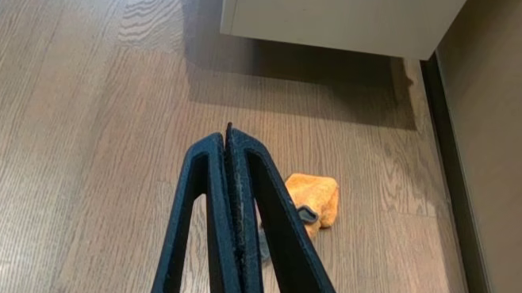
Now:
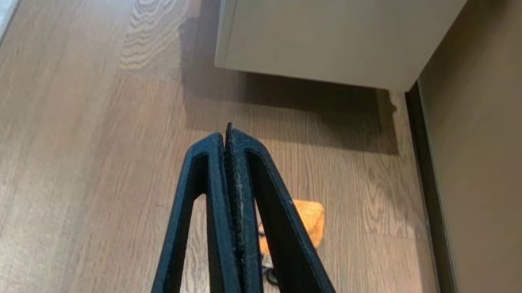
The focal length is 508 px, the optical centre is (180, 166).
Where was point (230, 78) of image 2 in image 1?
[236, 48]
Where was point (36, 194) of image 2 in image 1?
[28, 168]
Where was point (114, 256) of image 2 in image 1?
[112, 233]
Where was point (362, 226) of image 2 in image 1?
[379, 204]
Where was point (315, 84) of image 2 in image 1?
[326, 57]
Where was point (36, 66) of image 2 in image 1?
[30, 37]
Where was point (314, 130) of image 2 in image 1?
[326, 103]
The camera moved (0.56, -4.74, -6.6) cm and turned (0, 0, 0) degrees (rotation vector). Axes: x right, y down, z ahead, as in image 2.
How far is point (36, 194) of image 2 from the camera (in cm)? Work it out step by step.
In image 1: (28, 168)
Lens distortion: small
Corrected for the turn = (28, 168) rotated by (0, 0, 0) degrees = (28, 168)
Parallax in y = 168 - 194 = -26 px
Pixels from centre = 168 - 166 = 2 px
Depth = (focal length * move down - pixels from centre * move ahead) / parallax = (508 * (-4.74) - 2 * (-6.6)) / (-26) = (-2407.92 - (-13.2)) / (-26) = -2394.72 / (-26) = 92.1 cm
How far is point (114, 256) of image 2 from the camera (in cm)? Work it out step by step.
In image 1: (112, 233)
Lens distortion: small
Corrected for the turn = (112, 233) rotated by (0, 0, 0) degrees = (112, 233)
Parallax in y = 233 - 256 = -23 px
Pixels from centre = 233 - 166 = 67 px
Depth = (focal length * move down - pixels from centre * move ahead) / parallax = (508 * (-4.74) - 67 * (-6.6)) / (-23) = (-2407.92 - (-442.2)) / (-23) = -1965.72 / (-23) = 85.5 cm
